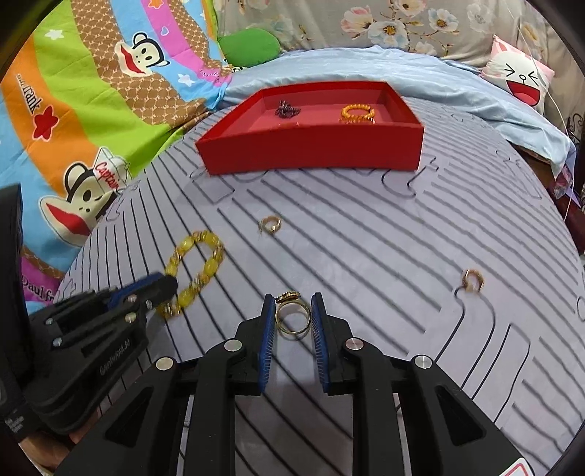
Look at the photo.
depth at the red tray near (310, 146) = 202 millimetres.
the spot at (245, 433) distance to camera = 92 millimetres.
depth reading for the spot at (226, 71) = 655 millimetres.
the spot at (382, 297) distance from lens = 131 millimetres.
